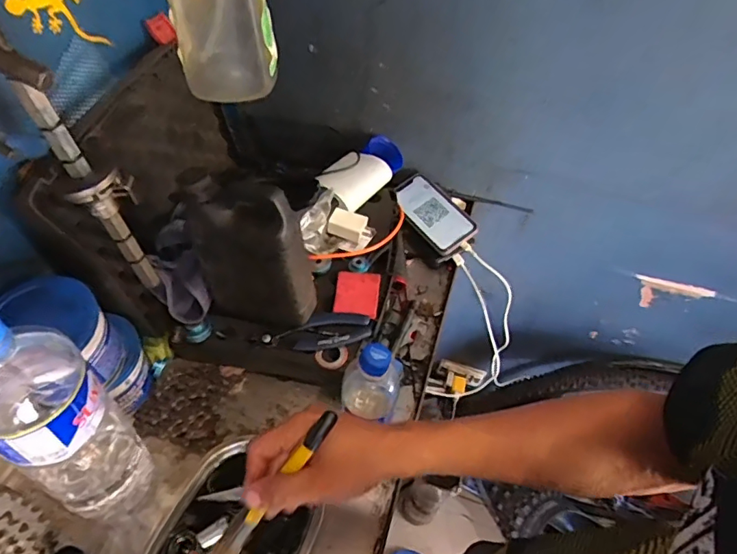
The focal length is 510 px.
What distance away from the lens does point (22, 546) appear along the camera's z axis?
1.497 ft

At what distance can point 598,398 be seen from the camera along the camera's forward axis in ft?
1.409

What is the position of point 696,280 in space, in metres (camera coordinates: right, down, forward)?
(0.567, 0.005, 0.874)

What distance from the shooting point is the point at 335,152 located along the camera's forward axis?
0.896 m

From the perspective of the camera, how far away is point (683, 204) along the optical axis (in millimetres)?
792

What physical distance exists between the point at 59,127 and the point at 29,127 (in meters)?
0.028

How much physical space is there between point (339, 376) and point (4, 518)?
347mm

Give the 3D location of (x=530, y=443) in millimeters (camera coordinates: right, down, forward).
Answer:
(136, 139, 425)

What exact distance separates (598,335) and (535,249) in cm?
26.7

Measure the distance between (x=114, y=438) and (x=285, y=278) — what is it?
0.257 metres

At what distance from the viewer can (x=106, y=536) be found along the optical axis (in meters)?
0.547

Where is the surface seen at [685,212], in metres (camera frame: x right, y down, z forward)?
(0.501, -0.102, 0.800)

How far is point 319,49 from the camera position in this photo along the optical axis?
2.548 ft

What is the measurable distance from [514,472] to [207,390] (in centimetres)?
38.7

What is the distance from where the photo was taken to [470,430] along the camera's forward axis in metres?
0.434

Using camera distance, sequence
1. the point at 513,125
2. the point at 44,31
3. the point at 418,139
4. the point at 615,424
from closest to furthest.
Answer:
the point at 615,424, the point at 44,31, the point at 513,125, the point at 418,139

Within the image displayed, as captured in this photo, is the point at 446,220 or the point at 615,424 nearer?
the point at 615,424

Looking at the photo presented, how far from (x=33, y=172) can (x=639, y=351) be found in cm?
106.7

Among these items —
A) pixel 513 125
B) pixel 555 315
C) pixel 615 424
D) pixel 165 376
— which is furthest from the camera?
pixel 555 315

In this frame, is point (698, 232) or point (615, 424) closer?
point (615, 424)

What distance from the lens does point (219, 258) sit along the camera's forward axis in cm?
59.6

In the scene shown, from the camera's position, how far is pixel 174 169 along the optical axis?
700mm

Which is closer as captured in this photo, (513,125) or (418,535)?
(513,125)
